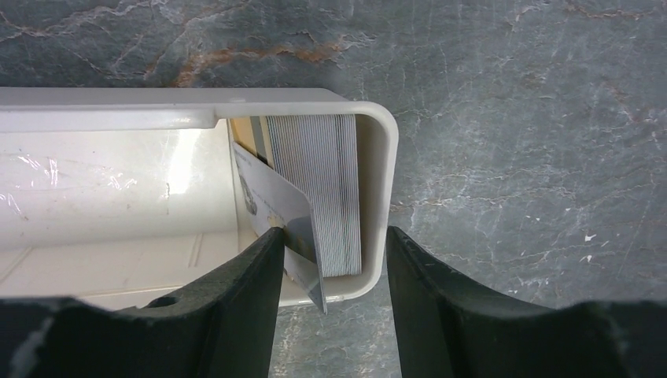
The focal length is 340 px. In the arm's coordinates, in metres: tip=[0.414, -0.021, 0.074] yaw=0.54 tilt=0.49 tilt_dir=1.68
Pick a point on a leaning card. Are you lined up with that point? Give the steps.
Leaning card: pixel (270, 201)
Going straight down, the gripper lands at: (332, 226)
Offset right in the image ≈ -0.026 m
Offset up in the image ≈ 0.012 m
Image right, in the arm's axes = (cos(yaw), sin(yaw)) = (cos(0.54), sin(0.54)) = (0.858, 0.514)
Image up, in the arm's axes = (-sin(yaw), cos(yaw)) = (-0.514, 0.858)
Move = offset right · image right + offset up · image up = -0.026 · (0.858, 0.514) + 0.012 · (-0.514, 0.858) = (-0.028, -0.003) m
Goal = tip + move = (0.414, -0.021) + (-0.028, -0.003) = (0.386, -0.024) m
Length of the move = √((-0.028)² + (-0.003)²) = 0.028 m
Lined up (within 0.02 m)? 0.028 ≥ 0.02, so no
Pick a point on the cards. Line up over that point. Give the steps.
Cards: pixel (315, 174)
Going straight down, the gripper lands at: (332, 226)
Offset right in the image ≈ -0.007 m
Offset up in the image ≈ 0.026 m
Image right, in the arm's axes = (cos(yaw), sin(yaw)) = (cos(0.54), sin(0.54)) = (0.858, 0.514)
Image up, in the arm's axes = (-sin(yaw), cos(yaw)) = (-0.514, 0.858)
Move = offset right · image right + offset up · image up = -0.007 · (0.858, 0.514) + 0.026 · (-0.514, 0.858) = (-0.019, 0.019) m
Goal = tip + move = (0.414, -0.021) + (-0.019, 0.019) = (0.395, -0.002) m
Length of the move = √((-0.019)² + 0.019²) = 0.027 m
Lined up to begin with (within 0.02 m)? 0.027 ≥ 0.02, so no
